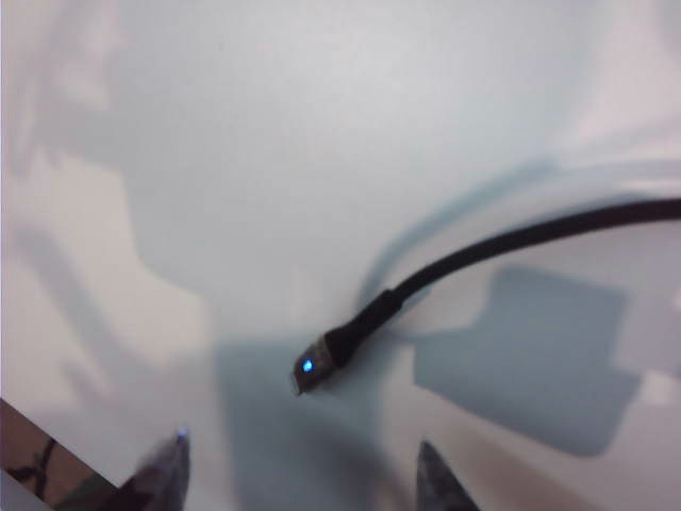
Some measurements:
Of the two, pixel <503, 440> and pixel <105, 213>, the one nearest the camera is pixel <503, 440>.
Of pixel <332, 390> and pixel <356, 200>, the one sitting further away is pixel <332, 390>.
The picture puts pixel <367, 183> at a depth of 4.2 inches.
Straight-line distance, pixel <105, 213> to pixel <356, 200>: 3.4 inches.
The actual distance between pixel <416, 210> and pixel <367, 183> is close to 0.5 inches.
Looking through the camera, pixel <250, 62> is about 4.2 inches away.
